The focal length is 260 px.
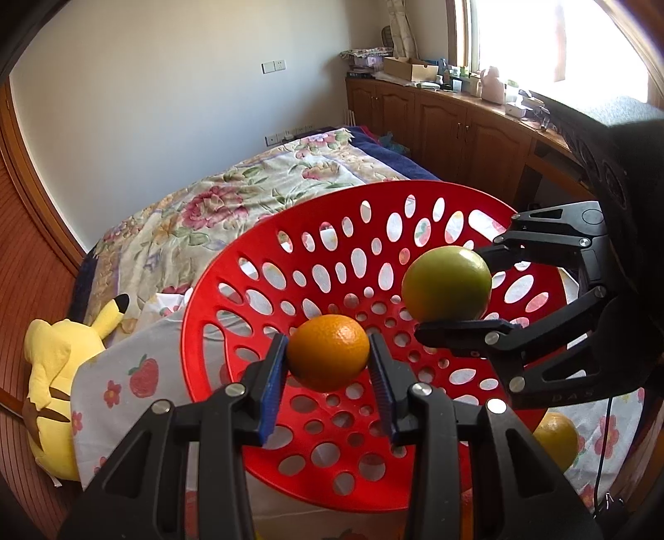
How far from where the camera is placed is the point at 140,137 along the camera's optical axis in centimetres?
119.4

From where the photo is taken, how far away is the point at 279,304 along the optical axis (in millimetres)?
202

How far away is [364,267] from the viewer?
0.800 feet

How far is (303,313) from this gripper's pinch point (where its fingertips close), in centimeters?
9.2

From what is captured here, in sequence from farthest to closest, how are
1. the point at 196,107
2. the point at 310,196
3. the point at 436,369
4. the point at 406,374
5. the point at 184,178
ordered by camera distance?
the point at 184,178
the point at 196,107
the point at 310,196
the point at 436,369
the point at 406,374

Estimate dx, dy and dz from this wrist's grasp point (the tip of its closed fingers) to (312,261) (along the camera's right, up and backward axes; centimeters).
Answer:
(-1.5, 4.7, -9.4)

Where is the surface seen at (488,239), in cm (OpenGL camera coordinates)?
(13.7, 3.1, -18.9)

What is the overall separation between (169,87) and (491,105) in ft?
6.459

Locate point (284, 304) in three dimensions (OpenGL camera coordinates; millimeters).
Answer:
(-38, -24, -210)

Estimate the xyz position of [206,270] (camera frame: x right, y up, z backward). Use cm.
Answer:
(-8.1, 0.4, -15.5)

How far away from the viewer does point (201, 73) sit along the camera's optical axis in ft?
3.728

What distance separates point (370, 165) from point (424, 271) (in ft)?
3.158

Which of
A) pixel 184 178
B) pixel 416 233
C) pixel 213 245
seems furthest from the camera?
pixel 184 178

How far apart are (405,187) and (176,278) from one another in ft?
2.320

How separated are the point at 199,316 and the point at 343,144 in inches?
47.05

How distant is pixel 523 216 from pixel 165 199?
130.5 centimetres

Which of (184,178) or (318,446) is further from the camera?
(184,178)

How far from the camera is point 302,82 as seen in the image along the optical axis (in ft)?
5.027

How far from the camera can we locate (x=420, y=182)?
210 millimetres

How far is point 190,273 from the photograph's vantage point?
0.682 m

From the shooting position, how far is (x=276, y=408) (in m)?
0.083

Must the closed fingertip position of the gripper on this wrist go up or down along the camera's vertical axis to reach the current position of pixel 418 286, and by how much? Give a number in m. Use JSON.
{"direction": "up", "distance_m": 0.029}

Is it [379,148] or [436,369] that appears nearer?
[436,369]

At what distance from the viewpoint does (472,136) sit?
1055 millimetres

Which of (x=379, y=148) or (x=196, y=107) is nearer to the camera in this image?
(x=379, y=148)

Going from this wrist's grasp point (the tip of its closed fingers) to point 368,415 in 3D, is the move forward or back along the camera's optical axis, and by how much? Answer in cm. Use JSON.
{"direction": "forward", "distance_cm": 4.3}

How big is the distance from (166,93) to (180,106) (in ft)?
0.513
